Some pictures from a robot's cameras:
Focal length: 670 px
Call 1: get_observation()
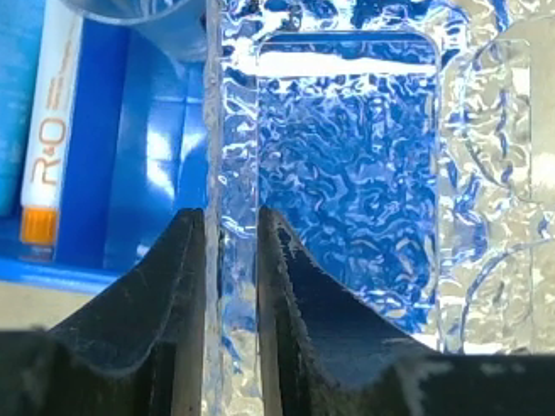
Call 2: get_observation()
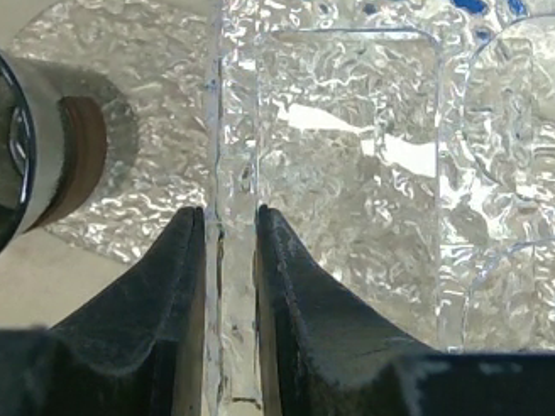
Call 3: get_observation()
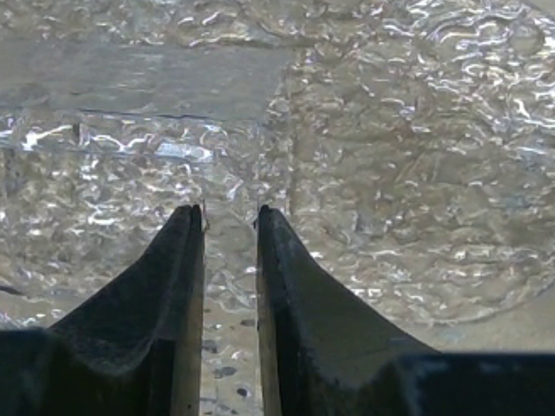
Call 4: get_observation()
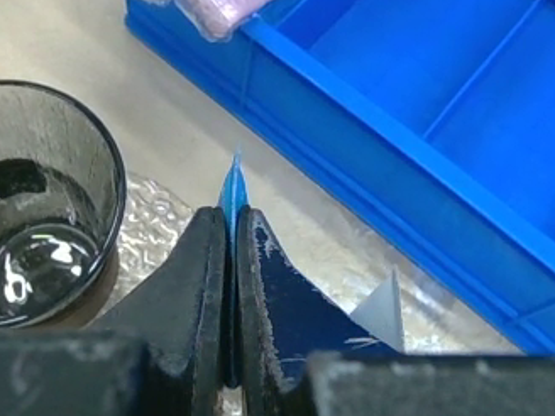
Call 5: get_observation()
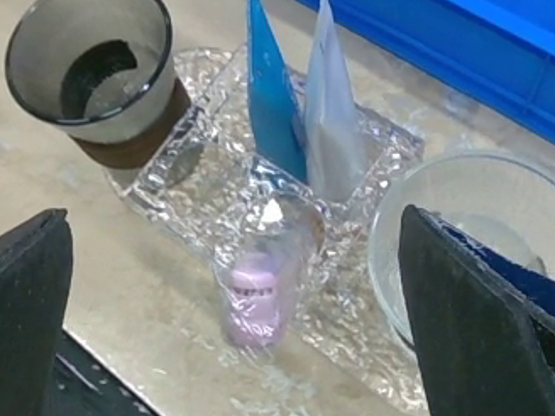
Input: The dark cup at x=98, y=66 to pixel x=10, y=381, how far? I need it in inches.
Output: 11.0
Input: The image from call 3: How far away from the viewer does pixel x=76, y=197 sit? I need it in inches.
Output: 9.2
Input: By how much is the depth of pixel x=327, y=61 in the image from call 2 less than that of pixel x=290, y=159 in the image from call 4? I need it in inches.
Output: 7.7
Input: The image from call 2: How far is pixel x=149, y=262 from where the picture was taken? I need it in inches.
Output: 4.3
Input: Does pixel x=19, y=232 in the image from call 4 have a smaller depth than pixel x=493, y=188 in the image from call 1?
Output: No
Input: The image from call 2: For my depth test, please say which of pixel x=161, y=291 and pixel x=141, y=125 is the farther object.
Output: pixel x=141, y=125
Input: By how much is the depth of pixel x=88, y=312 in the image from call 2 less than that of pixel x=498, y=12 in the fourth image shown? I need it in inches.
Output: 11.6
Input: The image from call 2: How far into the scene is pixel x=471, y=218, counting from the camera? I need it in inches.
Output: 5.7
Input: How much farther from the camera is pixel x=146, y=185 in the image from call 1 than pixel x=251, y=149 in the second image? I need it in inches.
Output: 9.0
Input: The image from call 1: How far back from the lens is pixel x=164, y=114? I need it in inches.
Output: 14.5
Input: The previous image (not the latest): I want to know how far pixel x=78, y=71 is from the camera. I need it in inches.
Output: 13.5
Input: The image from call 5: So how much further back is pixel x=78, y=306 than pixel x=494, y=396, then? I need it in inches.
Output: 11.1
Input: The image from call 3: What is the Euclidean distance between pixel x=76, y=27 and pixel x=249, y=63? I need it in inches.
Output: 2.3
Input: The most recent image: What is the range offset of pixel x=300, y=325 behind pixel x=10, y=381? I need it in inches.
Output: 9.8
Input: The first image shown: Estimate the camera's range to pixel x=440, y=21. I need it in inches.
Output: 5.7
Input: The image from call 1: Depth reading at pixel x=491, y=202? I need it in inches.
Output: 5.8
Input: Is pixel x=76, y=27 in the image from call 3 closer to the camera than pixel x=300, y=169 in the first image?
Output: No
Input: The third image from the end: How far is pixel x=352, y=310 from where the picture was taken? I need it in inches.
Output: 3.6
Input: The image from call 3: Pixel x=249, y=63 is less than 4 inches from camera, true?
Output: No
